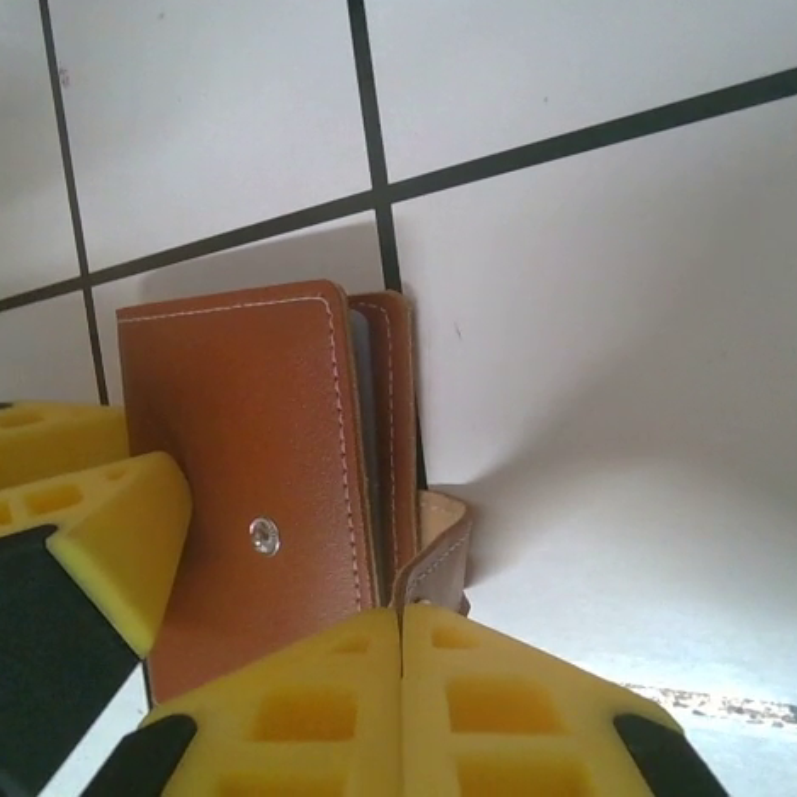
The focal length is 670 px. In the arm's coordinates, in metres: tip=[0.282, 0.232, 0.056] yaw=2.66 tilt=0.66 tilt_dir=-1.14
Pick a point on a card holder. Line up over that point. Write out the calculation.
Card holder: pixel (242, 381)
Going straight down, the gripper lands at: (522, 554)
Gap right in the image ~ -0.054 m
Gap up in the image ~ 0.034 m
Image right, in the arm's axes = (cos(yaw), sin(yaw)) = (cos(2.66), sin(2.66)) = (-0.886, 0.463)
Image up, in the arm's axes = (-sin(yaw), cos(yaw)) = (-0.463, -0.886)
Move = gap right * image right + gap up * image up = -0.054 * (-0.886, 0.463) + 0.034 * (-0.463, -0.886) = (0.032, -0.055) m
Target = tip + move = (0.282, 0.232) + (0.032, -0.055) = (0.314, 0.177) m
Length of the move = sqrt(0.032**2 + (-0.055)**2) = 0.064 m
Lined up before moving (within 0.02 m)? 0.064 >= 0.02, so no
